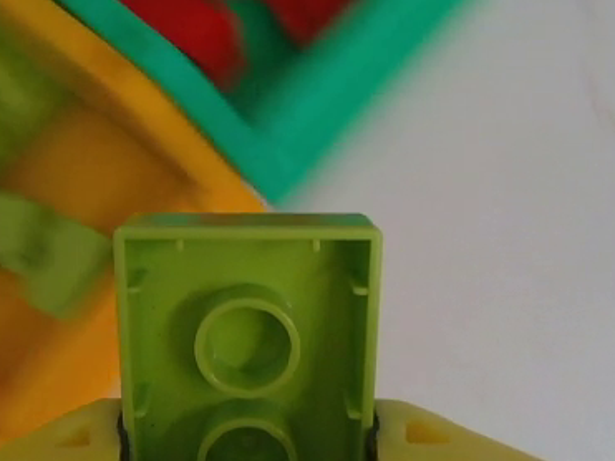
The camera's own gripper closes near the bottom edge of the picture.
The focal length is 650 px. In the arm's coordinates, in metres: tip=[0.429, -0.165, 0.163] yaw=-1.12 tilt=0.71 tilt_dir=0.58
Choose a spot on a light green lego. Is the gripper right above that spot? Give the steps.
Light green lego: at (246, 382)
Spot straight below the gripper: (252, 440)
Offset right in the image ≈ 0.002 m
Offset up in the image ≈ 0.008 m
Image right, in the arm's axes = (cos(yaw), sin(yaw)) = (cos(-1.12), sin(-1.12)) = (0.436, -0.900)
Image up, in the arm's axes = (-sin(yaw), cos(yaw)) = (0.900, 0.436)
Move = offset right × image right + offset up × image up = 0.002 × (0.436, -0.900) + 0.008 × (0.900, 0.436) = (0.008, 0.002) m
Goal = tip + move = (0.429, -0.165) + (0.008, 0.002) = (0.437, -0.163) m
Length of the move = √(0.008² + 0.002²) = 0.008 m
Lined up (within 0.02 m)? 0.008 < 0.02, so yes
